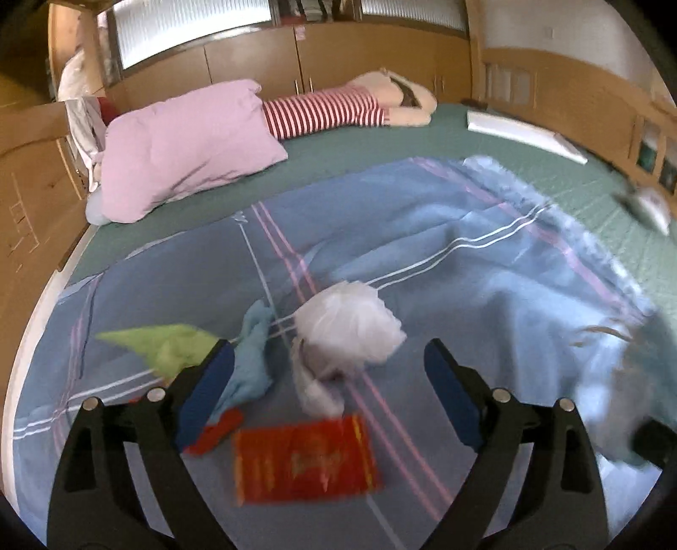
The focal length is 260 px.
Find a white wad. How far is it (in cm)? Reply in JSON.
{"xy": [349, 334], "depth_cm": 15.9}
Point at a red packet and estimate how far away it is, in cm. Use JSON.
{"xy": [303, 459], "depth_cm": 13.1}
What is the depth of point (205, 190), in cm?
52.0
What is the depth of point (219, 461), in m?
0.145
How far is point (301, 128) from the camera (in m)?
0.712
